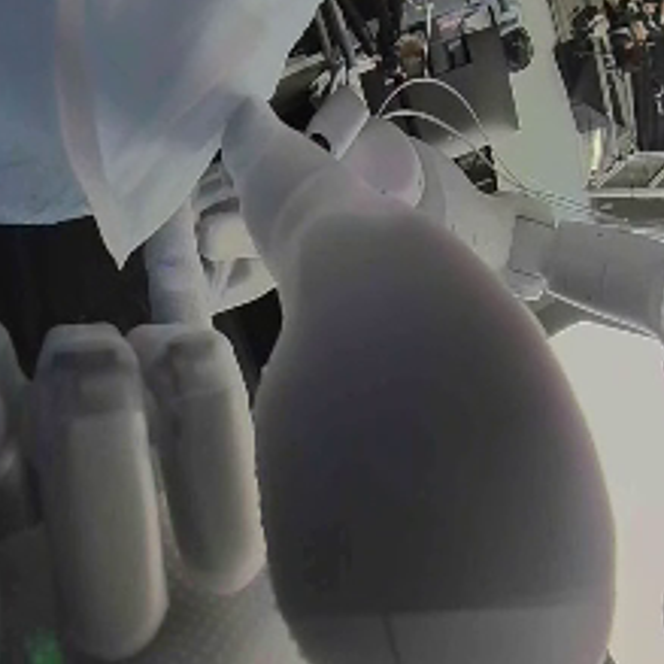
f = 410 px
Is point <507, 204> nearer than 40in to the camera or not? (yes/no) Yes.
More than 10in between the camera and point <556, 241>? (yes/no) Yes.
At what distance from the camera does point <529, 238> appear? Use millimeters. 491mm.
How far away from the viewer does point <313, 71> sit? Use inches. 58.8in.
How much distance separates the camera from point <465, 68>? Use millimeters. 1304mm.
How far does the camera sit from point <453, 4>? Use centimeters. 113.3cm.
